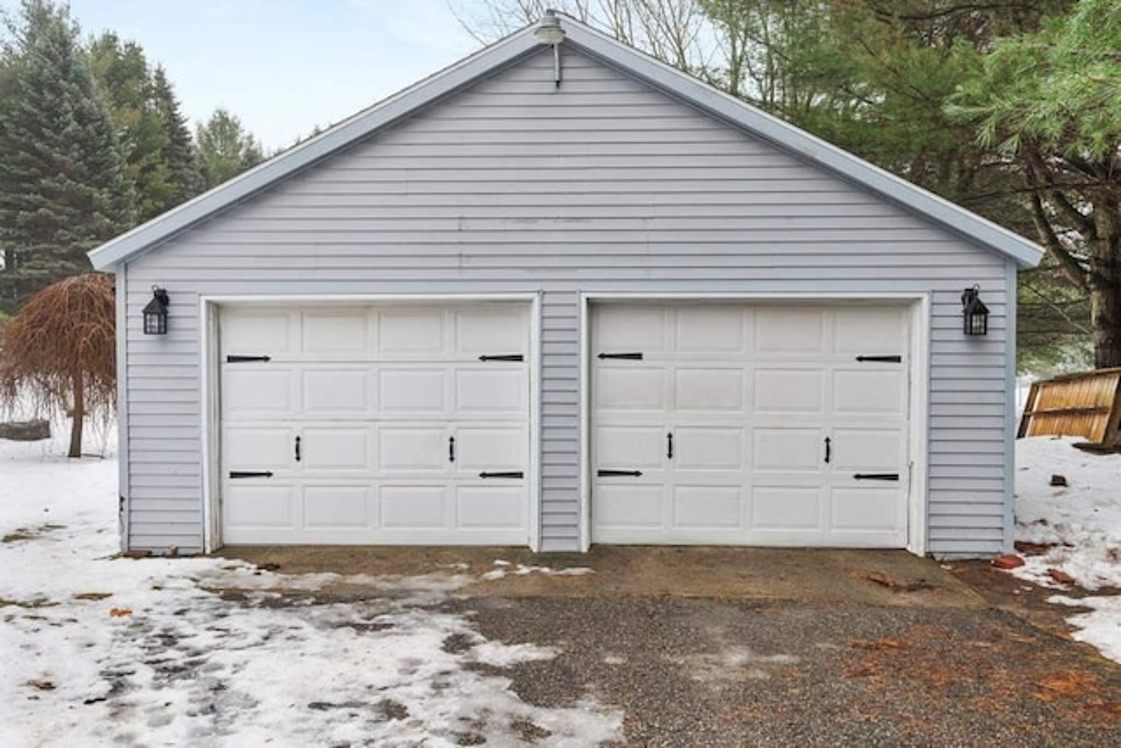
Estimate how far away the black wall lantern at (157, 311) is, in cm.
591.8
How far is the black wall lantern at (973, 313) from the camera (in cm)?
571.5
